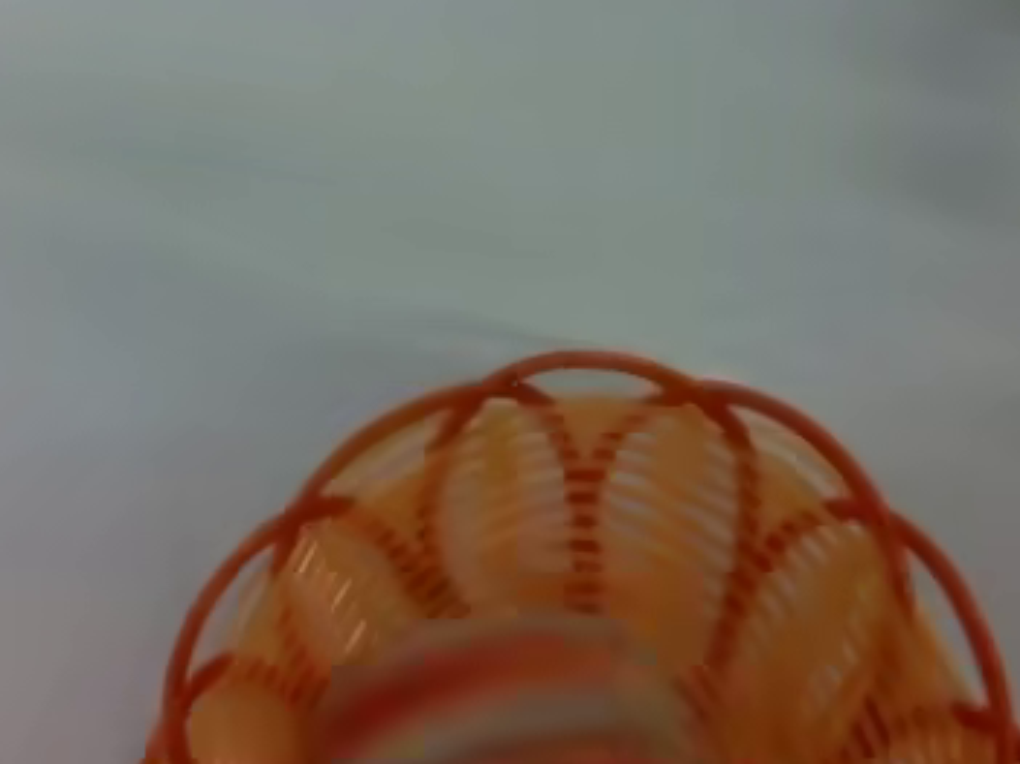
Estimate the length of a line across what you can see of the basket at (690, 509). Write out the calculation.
True size: about 13.4 cm
Opposite edges: (196, 601), (972, 601)
Size in pixels = 972 - 196 = 776 px
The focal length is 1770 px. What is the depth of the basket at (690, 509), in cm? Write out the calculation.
Depth = focal length * true size / size in pixels = 1770 * 13.4 / 776 = 30.6 cm
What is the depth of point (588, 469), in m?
0.289
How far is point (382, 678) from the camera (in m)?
0.276
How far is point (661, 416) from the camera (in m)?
0.291
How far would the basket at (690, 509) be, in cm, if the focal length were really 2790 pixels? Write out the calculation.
Depth = focal length * true size / size in pixels = 2790 * 13.4 / 776 = 48.2 cm
